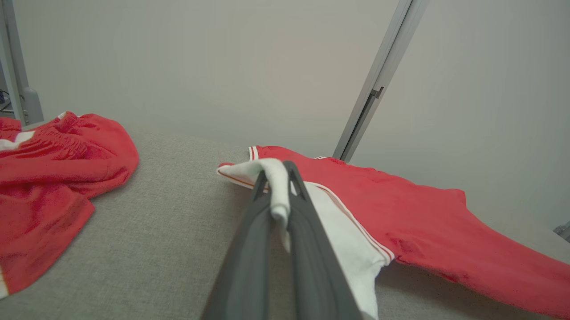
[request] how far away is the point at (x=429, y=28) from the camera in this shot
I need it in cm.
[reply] 54.2 cm
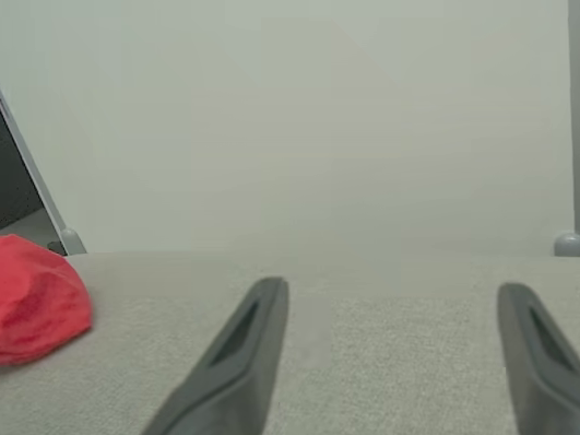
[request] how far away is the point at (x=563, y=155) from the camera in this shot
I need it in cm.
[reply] 58.5 cm
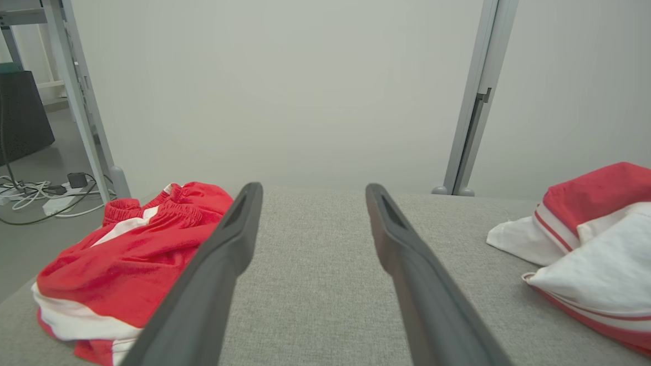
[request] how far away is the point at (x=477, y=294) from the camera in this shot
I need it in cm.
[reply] 25.5 cm
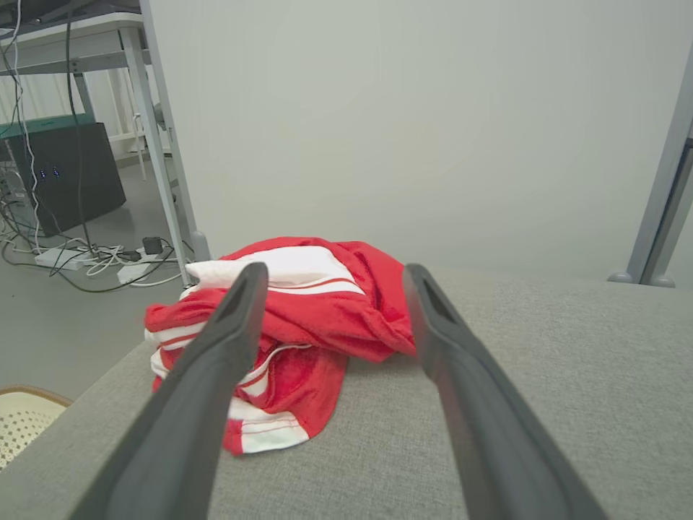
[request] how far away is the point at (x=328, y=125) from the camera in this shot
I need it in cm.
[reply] 71.1 cm
